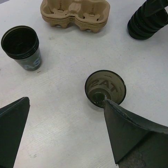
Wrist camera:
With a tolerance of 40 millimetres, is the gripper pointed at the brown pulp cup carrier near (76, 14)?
no
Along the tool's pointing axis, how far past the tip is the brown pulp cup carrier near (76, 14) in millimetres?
356 millimetres in the pointing direction.
